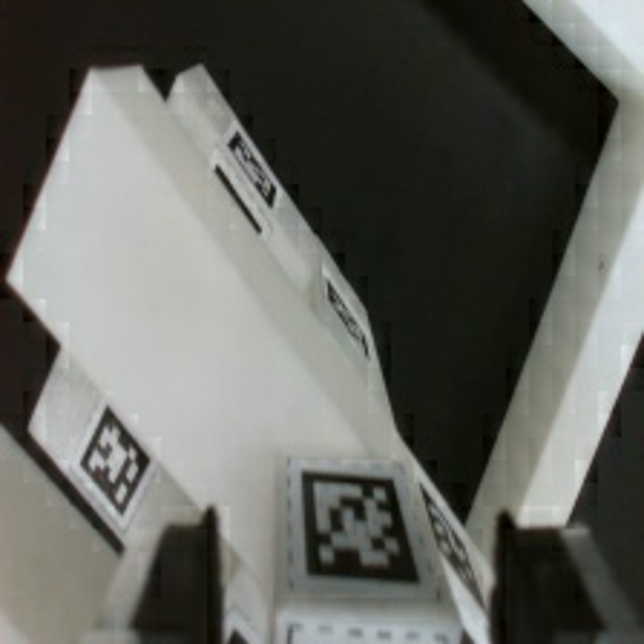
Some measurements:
> In this picture, how far from the camera is point (x=84, y=41)? (in mm) Tell me briefly.
Somewhere near 177 millimeters.
> closest to cam between point (x=608, y=401) and point (x=628, y=501)? Tell me briefly.
Point (x=608, y=401), it seems.
> Next, the distance between point (x=547, y=217) and point (x=524, y=458). (in mm) Tell me briefly.
~59 millimeters
> Need depth of point (x=616, y=122) from the camera. (in mm) Answer in a sentence.
It's 188 millimeters away.
> Given 80 millimeters, is point (x=524, y=458) nearer the camera than that? Return a boolean.
false
> How far back from the lens is point (x=547, y=217)? (in mm) Tell me briefly.
Roughly 196 millimeters from the viewpoint.
> What's the as-the-crow-flies distance from point (x=608, y=401) to point (x=300, y=125)? (in mm) Tell me briefly.
Roughly 136 millimeters.
